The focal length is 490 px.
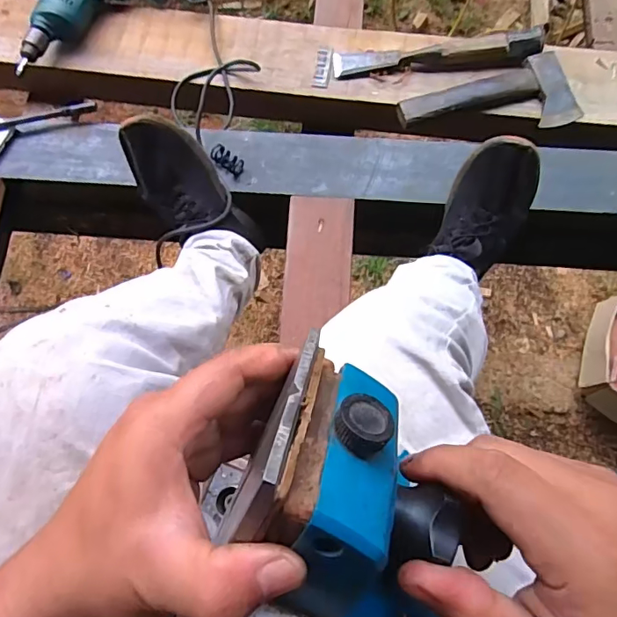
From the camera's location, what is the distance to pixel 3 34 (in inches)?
34.23

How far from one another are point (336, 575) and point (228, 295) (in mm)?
418

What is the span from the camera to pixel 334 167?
0.697 metres

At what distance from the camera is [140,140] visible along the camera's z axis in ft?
1.980

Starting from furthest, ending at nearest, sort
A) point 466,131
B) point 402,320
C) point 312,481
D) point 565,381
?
1. point 565,381
2. point 466,131
3. point 402,320
4. point 312,481

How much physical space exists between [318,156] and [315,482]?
610 mm

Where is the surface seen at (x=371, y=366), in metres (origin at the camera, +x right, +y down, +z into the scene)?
(0.040, 0.038, 0.317)

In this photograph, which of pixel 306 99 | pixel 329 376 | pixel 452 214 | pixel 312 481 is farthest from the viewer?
pixel 306 99

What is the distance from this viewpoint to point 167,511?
17.8cm

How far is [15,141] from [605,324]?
5.064 feet

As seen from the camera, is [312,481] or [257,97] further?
[257,97]

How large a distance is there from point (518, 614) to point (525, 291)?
1.599 meters

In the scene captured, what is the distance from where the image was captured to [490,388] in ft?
4.910

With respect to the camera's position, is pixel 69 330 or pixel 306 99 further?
pixel 306 99

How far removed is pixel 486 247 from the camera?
25.48 inches

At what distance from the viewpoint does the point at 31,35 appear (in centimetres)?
78.9

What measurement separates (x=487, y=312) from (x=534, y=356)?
0.197 m

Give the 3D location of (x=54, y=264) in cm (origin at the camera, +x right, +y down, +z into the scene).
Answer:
(-89.0, -15.2, 172.1)

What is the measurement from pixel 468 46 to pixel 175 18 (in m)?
0.501

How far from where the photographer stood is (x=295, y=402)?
164 mm

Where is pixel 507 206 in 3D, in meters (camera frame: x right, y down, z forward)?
(0.251, -0.128, 0.619)

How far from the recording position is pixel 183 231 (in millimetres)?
665
